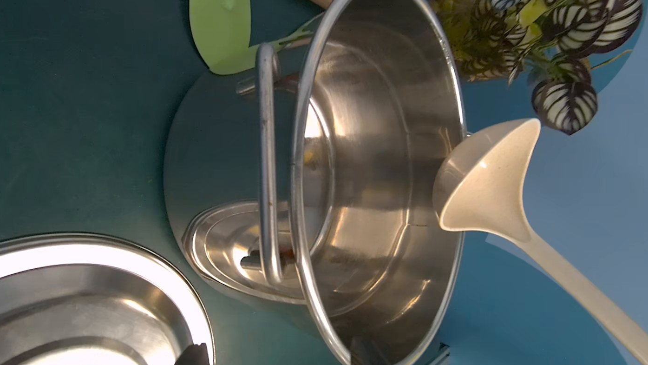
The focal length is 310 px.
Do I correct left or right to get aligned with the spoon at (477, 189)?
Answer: Right, I think.
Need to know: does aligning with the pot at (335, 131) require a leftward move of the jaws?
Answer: no
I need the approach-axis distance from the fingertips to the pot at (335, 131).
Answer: Close to 281 mm.
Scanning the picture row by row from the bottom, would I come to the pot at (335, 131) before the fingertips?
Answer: No.
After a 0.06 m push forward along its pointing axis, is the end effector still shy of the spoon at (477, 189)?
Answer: yes
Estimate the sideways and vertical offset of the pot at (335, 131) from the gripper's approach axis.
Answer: To center the pot at (335, 131) on the tool axis, the gripper moves 62 mm right and 57 mm down.
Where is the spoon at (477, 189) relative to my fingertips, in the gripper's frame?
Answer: Shift 142 mm right, 35 mm down and 129 mm forward.
